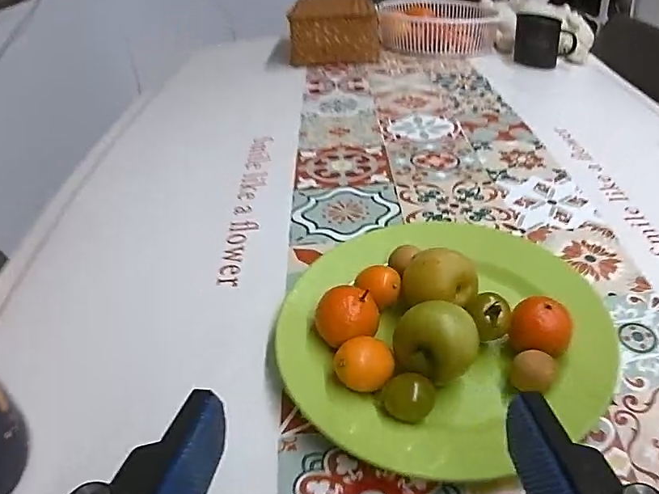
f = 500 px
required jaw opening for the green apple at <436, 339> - 0.047 meters
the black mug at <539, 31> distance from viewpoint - 0.784 meters
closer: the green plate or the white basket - the green plate
